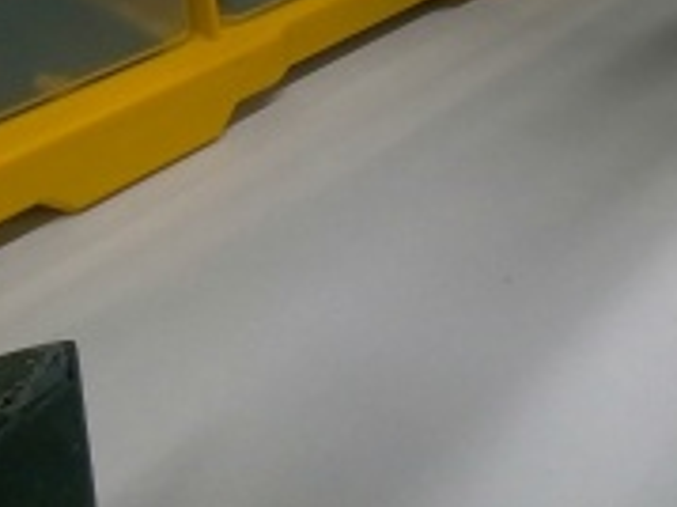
How far back is the spot at pixel (x=421, y=115) relative to the spot at pixel (x=9, y=478), as seen by the camera? I need it in centimeters.
19 cm

Which is the more faraway one, the spot at pixel (x=470, y=482) or the spot at pixel (x=433, y=54)?
the spot at pixel (x=433, y=54)

Estimate the camera's range to the spot at pixel (x=225, y=1). I need it in centimeters.
25 cm

From where this photo was taken, how far away is the spot at pixel (x=300, y=58)? I need it in centimeters.
27 cm

Can you tell how far the spot at pixel (x=228, y=259) is from the camera? I need it in centimeters.
21 cm

how far away is the spot at pixel (x=421, y=115) from the spot at pixel (x=300, y=58)
I need it in centimeters.
4 cm

Distance, the spot at pixel (x=470, y=482) to the spot at pixel (x=225, y=1)? I need it in centimeters.
16 cm

